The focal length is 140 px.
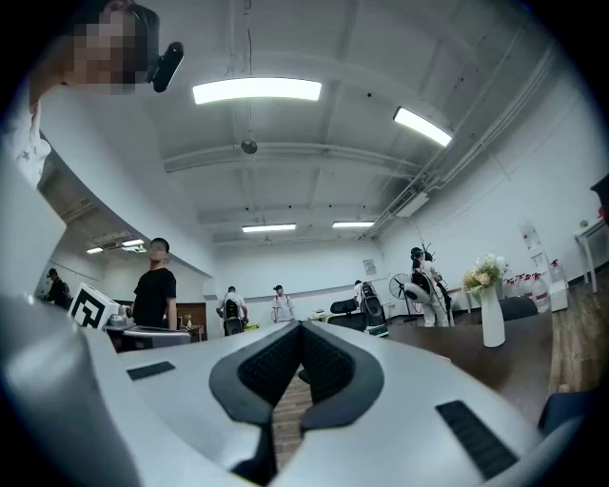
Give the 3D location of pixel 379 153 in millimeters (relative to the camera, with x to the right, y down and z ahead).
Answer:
(1417, -1827, 2243)

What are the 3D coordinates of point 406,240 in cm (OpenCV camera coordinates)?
(302.9, -29.2, 372.4)

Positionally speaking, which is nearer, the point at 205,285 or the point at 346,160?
the point at 346,160

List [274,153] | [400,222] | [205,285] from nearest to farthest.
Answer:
1. [274,153]
2. [205,285]
3. [400,222]

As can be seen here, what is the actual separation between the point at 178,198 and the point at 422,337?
3731 mm

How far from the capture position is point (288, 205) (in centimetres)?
344.4

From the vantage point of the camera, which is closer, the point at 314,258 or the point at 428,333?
the point at 428,333

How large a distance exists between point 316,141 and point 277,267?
10.835 feet

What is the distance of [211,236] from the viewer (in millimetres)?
3626

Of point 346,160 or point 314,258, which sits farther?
point 314,258

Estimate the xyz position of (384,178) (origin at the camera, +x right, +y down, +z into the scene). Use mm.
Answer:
(1892, -1685, 2915)

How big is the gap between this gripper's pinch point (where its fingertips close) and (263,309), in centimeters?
405.7

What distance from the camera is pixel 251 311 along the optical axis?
361.5 centimetres

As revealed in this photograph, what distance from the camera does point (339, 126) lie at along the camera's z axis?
6.213 ft

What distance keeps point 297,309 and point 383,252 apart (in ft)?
11.554

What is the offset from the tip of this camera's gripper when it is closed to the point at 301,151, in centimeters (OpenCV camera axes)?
(-4.6, -174.6, 208.4)

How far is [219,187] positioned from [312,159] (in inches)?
75.05

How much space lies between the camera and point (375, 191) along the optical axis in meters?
3.307

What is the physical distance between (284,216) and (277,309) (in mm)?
2317

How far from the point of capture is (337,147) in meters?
2.098

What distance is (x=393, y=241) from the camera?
4.270m

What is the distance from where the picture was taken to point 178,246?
213.9 cm

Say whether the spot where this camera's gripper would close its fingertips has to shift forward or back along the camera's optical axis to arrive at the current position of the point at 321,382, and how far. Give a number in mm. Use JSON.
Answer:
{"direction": "back", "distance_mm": 36}

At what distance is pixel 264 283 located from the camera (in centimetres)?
393.7

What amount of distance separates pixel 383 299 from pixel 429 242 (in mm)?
2265

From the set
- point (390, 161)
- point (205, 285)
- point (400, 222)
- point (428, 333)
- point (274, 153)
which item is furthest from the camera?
point (400, 222)

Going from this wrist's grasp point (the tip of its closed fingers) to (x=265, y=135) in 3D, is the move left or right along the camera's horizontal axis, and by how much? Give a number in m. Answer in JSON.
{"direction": "left", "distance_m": 0.608}
